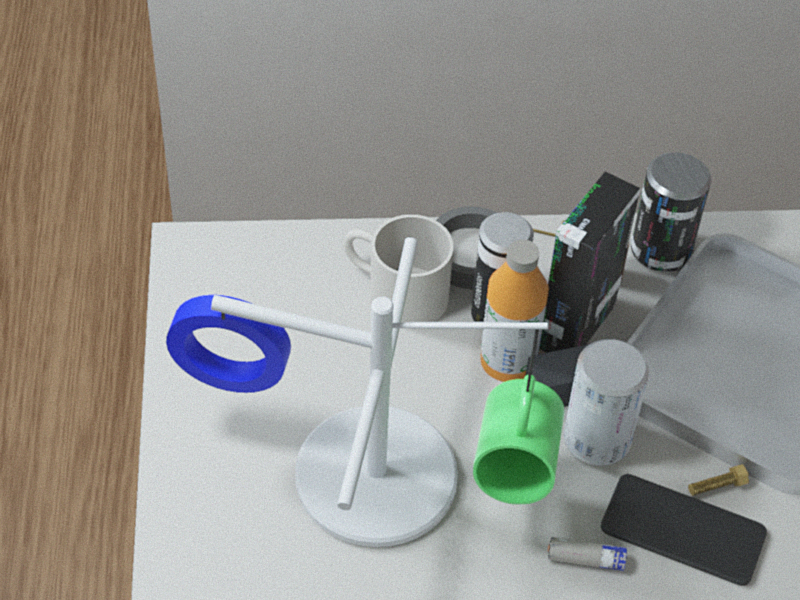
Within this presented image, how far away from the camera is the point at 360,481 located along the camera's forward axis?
1515 millimetres

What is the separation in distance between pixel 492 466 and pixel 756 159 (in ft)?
2.727

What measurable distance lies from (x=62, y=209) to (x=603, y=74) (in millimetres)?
1140

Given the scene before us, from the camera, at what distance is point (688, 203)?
162.1cm

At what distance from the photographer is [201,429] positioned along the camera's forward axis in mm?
1563

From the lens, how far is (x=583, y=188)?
2.129 meters

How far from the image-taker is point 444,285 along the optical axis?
162.4 cm

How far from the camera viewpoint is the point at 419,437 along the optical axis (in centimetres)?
154.8

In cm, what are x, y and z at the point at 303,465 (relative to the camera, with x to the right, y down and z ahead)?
(-9.2, 15.7, 152.4)

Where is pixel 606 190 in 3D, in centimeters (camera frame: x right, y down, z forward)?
(19.7, -10.5, 153.2)

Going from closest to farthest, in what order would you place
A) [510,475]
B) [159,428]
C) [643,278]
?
[510,475] < [159,428] < [643,278]

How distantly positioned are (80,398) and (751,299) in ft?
3.930

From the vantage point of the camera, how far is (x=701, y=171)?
5.365 feet

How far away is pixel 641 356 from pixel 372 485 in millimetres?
279

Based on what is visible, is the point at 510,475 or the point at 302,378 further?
the point at 302,378

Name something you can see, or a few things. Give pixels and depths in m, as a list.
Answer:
- bottle (513, 303): 1.517 m

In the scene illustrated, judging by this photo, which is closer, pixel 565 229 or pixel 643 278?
pixel 565 229

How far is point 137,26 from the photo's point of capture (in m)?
3.045
